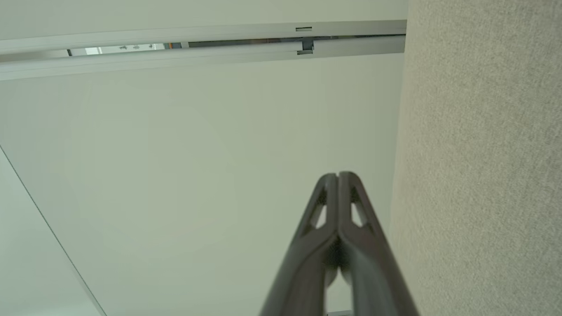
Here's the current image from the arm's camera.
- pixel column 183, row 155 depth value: 94.4 cm
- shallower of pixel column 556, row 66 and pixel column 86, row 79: pixel column 556, row 66
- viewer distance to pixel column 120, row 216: 106.0 cm
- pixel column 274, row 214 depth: 104.6 cm
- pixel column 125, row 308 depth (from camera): 129.8 cm
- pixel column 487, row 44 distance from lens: 21.3 cm
